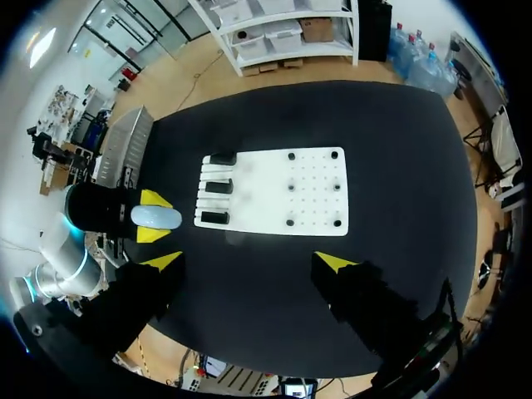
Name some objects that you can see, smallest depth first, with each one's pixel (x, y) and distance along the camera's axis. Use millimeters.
1. white perforated board: [289, 191], 303 mm
2. brown cardboard box: [292, 63], 1244 mm
3. brown cardboard box: [268, 66], 1336 mm
4. brown cardboard box: [253, 71], 1402 mm

